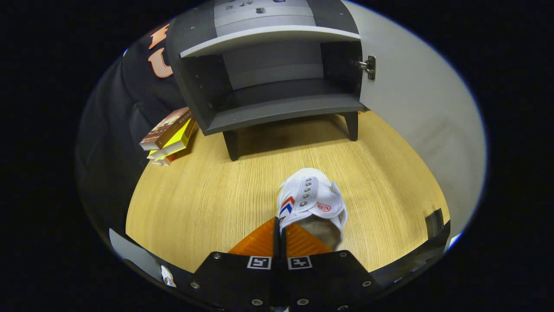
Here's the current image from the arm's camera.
For this image, determine the depth of the point at (x=237, y=169).
A. 137.3 cm B. 31.9 cm C. 284.8 cm D. 66.2 cm
B.
Work out whether the point at (x=388, y=150) or the point at (x=234, y=255) is the more distant one.
A. the point at (x=388, y=150) B. the point at (x=234, y=255)
A.
Measured from the camera, is the point at (x=288, y=253) farther than the point at (x=250, y=130)?
A. No B. Yes
A.
i need the depth for the point at (x=238, y=247)
A. 16.8 cm B. 8.4 cm C. 4.2 cm
B.
Give me the depth of the point at (x=369, y=228).
A. 11.9 cm B. 18.4 cm
B.
What distance is there between the point at (x=234, y=255) and the point at (x=369, y=228)?
A. 35.4 cm B. 55.1 cm C. 22.7 cm
C.
